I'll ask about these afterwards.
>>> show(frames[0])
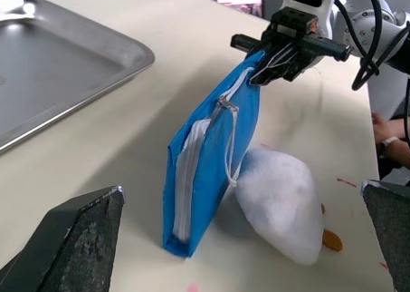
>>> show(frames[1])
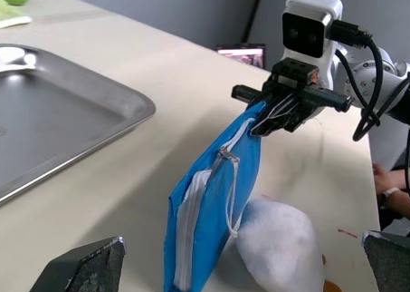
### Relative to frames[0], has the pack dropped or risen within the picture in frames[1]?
Dropped.

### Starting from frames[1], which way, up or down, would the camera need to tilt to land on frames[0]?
Down.

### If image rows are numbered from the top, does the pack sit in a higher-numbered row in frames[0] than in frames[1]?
No.

